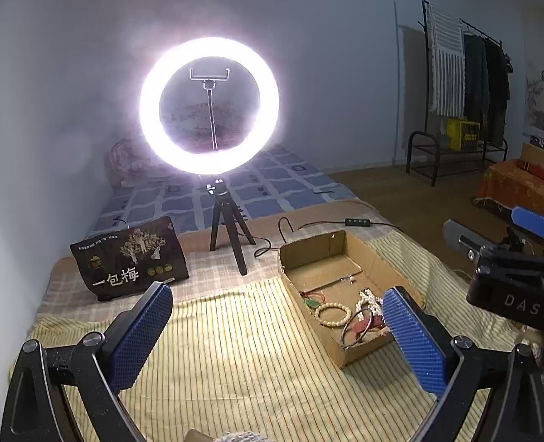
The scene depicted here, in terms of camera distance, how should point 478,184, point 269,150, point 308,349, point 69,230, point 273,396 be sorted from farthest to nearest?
point 478,184, point 269,150, point 69,230, point 308,349, point 273,396

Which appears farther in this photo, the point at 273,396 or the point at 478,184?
the point at 478,184

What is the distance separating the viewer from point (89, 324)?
390mm

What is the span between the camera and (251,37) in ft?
4.513

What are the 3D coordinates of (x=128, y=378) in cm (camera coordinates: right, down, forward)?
(-5.1, 5.7, 6.8)

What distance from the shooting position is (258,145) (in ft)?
1.580

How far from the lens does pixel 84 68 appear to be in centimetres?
75.8

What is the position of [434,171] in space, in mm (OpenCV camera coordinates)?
(1232, -369, 1636)

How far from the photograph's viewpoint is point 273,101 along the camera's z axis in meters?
0.446

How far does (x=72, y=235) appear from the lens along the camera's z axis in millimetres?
675

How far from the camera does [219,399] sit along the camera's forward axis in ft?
0.959

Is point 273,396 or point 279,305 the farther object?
point 279,305

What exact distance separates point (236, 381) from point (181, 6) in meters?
1.862

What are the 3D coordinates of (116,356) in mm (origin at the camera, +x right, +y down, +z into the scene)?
(-51, 45, 65)

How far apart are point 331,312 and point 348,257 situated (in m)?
0.159

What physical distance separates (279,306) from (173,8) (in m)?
1.760

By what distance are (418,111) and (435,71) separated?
597 mm

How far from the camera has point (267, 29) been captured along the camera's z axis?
136.9cm

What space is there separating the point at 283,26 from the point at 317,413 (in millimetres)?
1935

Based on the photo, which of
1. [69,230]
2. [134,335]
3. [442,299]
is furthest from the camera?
[69,230]

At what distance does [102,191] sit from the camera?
0.991 m

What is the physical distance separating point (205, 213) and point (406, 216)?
1.137m
